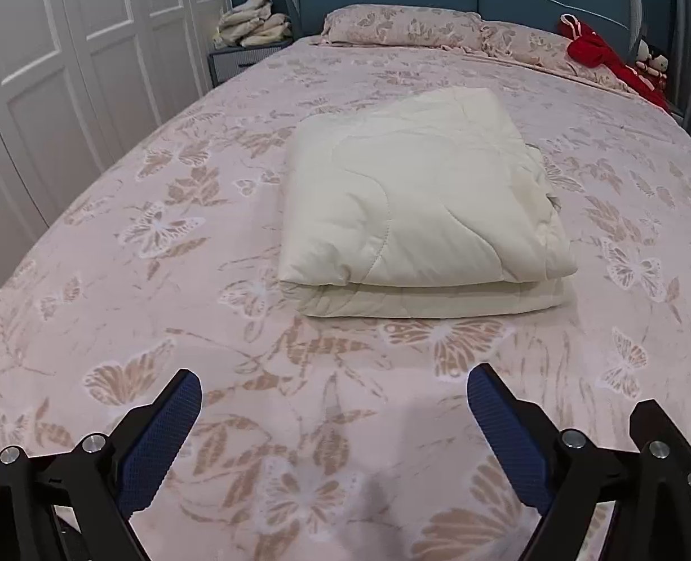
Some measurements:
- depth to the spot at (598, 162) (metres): 0.500
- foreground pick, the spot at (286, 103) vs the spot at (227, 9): spot at (286, 103)
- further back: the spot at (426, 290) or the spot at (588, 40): spot at (588, 40)
